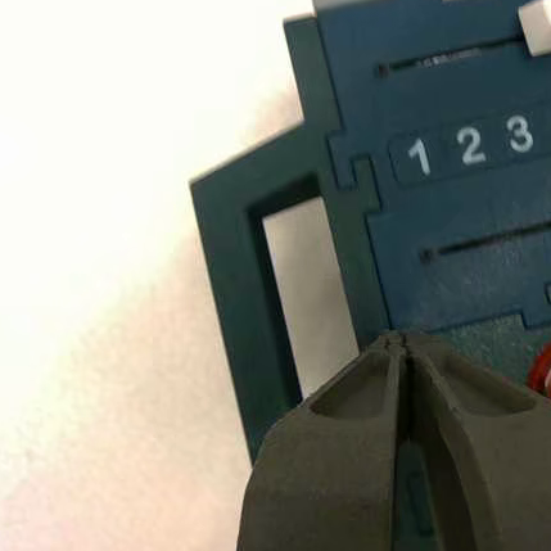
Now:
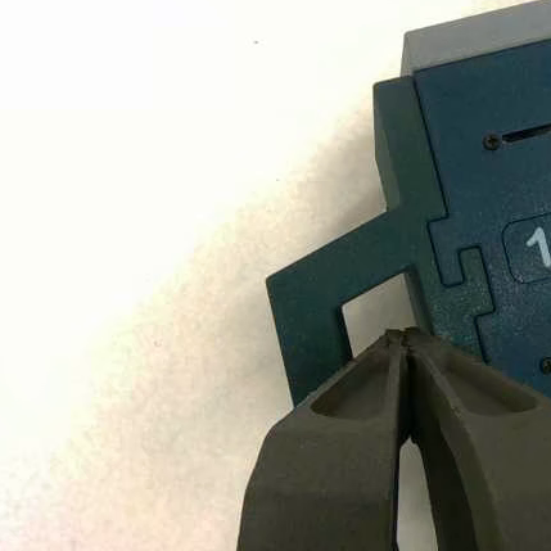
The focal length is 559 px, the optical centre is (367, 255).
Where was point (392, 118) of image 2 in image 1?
[298, 50]
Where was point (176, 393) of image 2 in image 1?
[125, 317]
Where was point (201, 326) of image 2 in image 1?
[148, 257]
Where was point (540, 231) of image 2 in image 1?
[420, 144]
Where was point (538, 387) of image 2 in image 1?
[418, 273]
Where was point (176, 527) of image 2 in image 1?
[124, 438]
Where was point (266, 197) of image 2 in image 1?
[208, 141]
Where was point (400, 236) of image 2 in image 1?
[303, 148]
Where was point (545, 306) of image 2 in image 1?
[423, 206]
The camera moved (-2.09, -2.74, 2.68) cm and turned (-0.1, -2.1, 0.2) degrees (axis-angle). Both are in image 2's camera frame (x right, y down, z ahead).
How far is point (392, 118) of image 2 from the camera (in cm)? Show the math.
Match in image 1: (298, 50)
Lens distortion: small
Corrected for the turn = (298, 50) rotated by (0.1, 2.1, -0.2) degrees = (318, 50)
Disparity in x = 318 - 392 = -74 px
Pixels from centre = 318 - 367 = -49 px
Depth = (focal length · move right - pixels from centre · move ahead) / disparity = (559 · (-2.09) - (-49) · 2.68) / (-74) = (-1168.31 - (-131.32)) / (-74) = -1036.99 / (-74) = 14.0 cm
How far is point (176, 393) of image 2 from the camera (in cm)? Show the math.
Match in image 1: (125, 317)
Lens distortion: small
Corrected for the turn = (125, 317) rotated by (0.1, 2.1, -0.2) degrees = (149, 316)
Disparity in y = 316 - 393 = -77 px
Pixels from centre = 316 - 255 = 61 px
Depth = (focal length · move down - pixels from centre · move ahead) / disparity = (559 · (-2.74) - 61 · 2.68) / (-77) = (-1531.66 - 163.48) / (-77) = -1695.14 / (-77) = 22.0 cm
